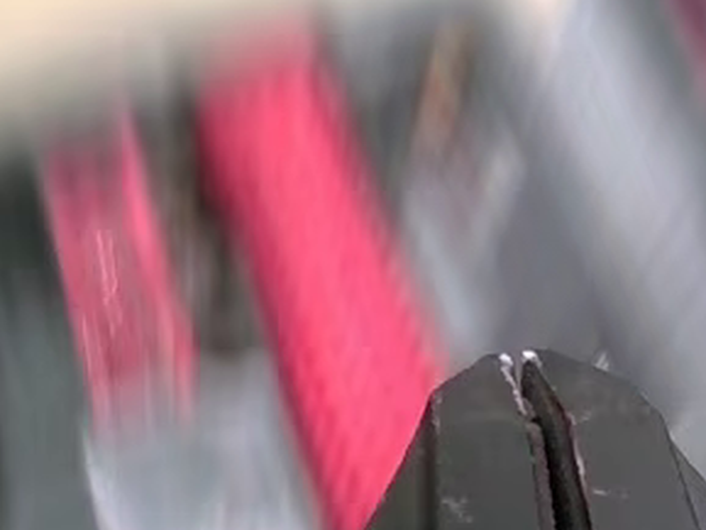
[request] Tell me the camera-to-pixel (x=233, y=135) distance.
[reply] 0.169 m
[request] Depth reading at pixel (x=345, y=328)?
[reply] 0.155 m
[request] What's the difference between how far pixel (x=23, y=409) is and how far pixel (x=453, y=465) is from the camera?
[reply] 0.101 m
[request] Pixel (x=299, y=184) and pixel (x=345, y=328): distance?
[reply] 0.028 m
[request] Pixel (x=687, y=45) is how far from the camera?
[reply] 0.167 m
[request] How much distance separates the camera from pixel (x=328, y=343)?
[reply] 0.153 m
